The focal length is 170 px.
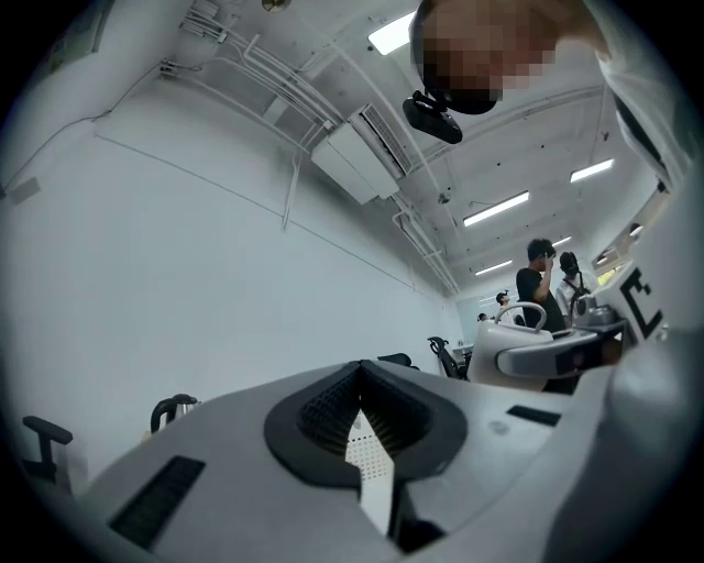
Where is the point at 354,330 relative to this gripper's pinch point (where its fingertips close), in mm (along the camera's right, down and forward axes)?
(-3, 405, 1368)

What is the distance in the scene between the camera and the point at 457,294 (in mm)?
5844

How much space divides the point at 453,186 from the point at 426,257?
1.530 m

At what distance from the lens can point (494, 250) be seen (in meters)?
4.921

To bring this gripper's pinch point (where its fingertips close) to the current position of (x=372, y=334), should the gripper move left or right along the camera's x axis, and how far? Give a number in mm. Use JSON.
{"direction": "right", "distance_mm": 179}

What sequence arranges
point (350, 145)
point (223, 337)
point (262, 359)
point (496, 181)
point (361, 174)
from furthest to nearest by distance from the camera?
point (496, 181) > point (361, 174) > point (350, 145) > point (262, 359) > point (223, 337)

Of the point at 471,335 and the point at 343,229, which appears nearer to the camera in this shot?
the point at 343,229

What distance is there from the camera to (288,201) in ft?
4.209

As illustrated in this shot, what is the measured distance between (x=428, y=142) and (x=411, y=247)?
264.1 cm

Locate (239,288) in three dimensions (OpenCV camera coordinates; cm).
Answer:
(-65.2, 4.7, 83.2)

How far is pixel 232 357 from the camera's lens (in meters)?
0.687

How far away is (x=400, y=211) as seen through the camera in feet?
7.159

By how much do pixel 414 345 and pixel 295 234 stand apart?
225.7 centimetres

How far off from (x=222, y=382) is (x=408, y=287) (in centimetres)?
288.3

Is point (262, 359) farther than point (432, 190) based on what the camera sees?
No

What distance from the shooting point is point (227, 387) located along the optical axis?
60.7cm

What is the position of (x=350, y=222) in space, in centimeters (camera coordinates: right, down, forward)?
(-5.0, -74.4, 206.4)

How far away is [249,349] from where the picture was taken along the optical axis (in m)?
0.768

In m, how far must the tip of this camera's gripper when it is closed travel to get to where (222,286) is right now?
0.972

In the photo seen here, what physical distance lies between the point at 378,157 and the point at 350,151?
0.332 meters

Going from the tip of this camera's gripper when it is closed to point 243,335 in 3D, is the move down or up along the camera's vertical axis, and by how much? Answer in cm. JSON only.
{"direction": "down", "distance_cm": 24.5}

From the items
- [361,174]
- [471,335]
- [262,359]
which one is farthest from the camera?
[471,335]

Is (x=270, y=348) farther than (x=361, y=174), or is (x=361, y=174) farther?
(x=361, y=174)

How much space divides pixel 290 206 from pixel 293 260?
514mm

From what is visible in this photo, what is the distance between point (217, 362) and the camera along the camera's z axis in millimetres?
620

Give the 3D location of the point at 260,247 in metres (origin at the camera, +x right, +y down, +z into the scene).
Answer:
(-0.629, -0.218, 1.014)

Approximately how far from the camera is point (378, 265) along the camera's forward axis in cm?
229.3
